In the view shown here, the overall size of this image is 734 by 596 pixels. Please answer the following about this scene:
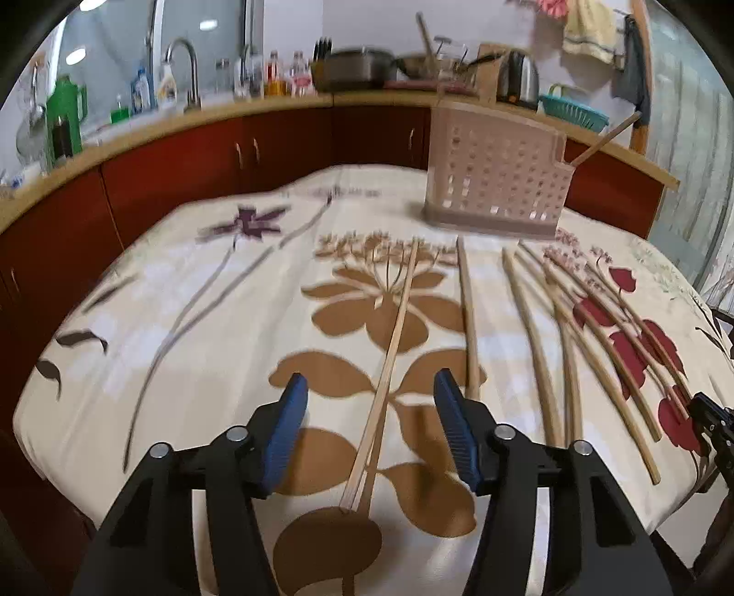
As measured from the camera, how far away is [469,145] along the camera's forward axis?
0.245 m

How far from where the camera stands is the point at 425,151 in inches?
29.99

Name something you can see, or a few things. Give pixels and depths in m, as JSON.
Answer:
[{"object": "floral cloth", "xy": [184, 321], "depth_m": 0.193}]

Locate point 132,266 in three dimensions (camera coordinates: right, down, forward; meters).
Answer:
(-0.305, -0.054, 0.265)

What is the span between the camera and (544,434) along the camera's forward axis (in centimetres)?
12.8

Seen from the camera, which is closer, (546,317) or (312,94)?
(546,317)

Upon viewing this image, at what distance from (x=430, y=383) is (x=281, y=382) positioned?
87 mm

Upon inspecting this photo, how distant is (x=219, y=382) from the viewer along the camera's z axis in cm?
15.3

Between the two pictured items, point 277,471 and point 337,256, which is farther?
point 337,256

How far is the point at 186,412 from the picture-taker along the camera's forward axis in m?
0.135

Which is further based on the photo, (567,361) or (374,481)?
(567,361)

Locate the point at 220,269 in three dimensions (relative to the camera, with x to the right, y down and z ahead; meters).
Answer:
(-0.146, -0.039, 0.249)

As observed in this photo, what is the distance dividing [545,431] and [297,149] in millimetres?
961

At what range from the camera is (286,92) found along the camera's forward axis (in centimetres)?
93.9

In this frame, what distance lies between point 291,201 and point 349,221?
4.79 inches

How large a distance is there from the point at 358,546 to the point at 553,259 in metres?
0.334

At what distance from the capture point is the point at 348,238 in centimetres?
29.1

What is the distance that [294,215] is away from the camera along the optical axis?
34.1 cm
